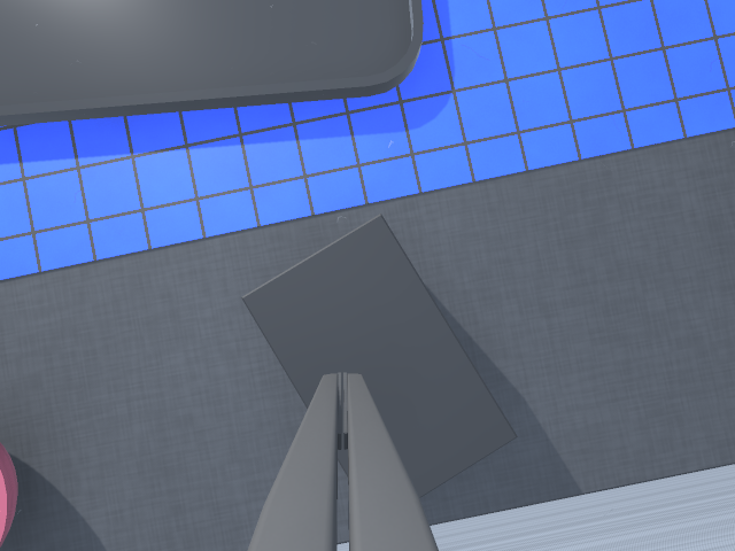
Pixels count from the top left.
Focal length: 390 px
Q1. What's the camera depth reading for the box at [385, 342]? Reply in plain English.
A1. The depth is 15.6 centimetres.

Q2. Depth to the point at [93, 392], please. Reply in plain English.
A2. 19.7 centimetres from the camera.

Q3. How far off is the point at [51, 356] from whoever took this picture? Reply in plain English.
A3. The camera is 19.8 centimetres from the point at [51, 356].

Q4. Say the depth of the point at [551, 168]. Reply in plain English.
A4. It's about 20.4 centimetres away.

